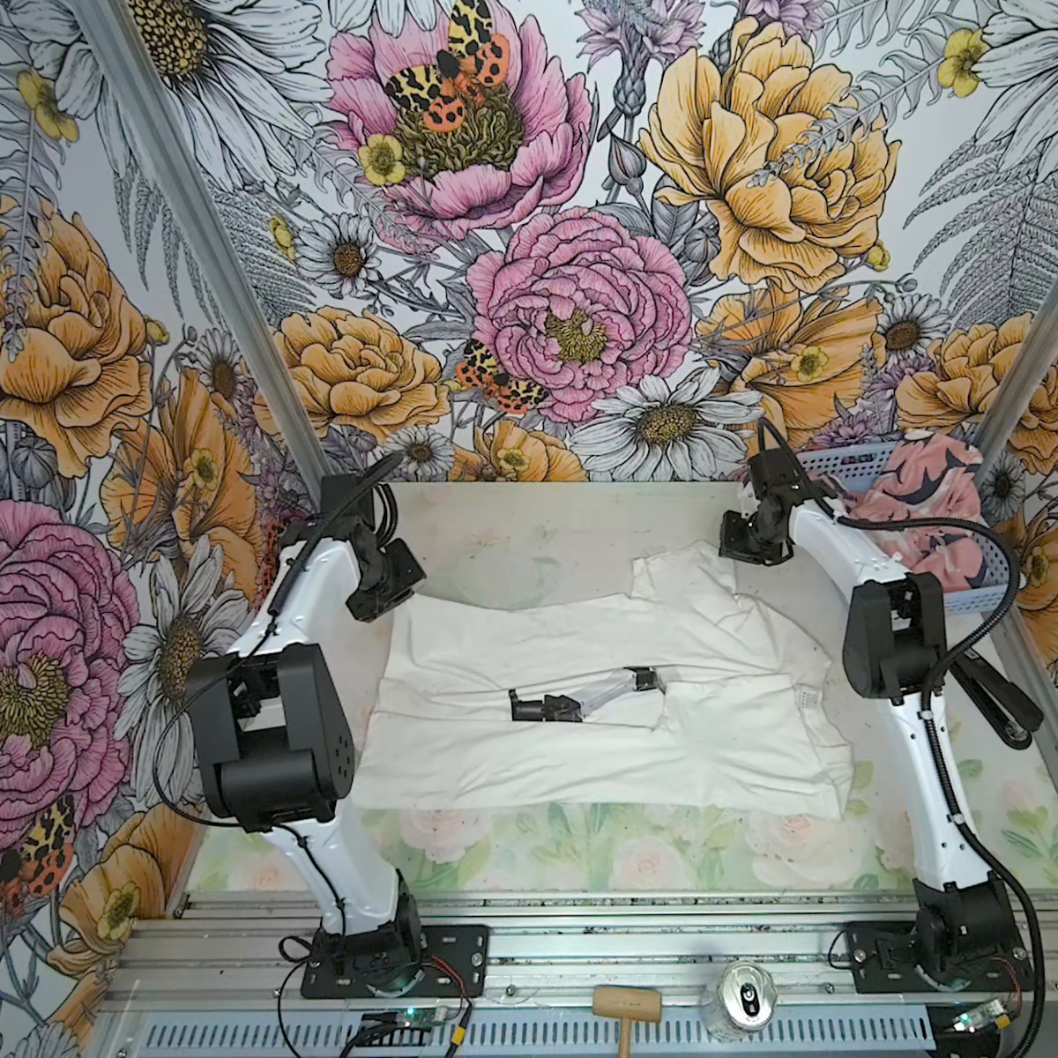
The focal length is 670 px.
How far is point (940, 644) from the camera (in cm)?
71.0
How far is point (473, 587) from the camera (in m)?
1.097
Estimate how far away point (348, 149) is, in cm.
83.7
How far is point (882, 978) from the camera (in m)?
0.742
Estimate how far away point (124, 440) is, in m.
0.765
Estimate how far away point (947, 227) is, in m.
0.918
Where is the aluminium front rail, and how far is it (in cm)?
(183, 958), 77.7 cm
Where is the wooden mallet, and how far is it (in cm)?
(635, 998), 71.6 cm
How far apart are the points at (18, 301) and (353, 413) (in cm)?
53.0
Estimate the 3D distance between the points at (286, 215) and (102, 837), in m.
0.789
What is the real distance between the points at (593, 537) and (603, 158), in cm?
57.2
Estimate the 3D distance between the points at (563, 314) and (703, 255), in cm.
22.2
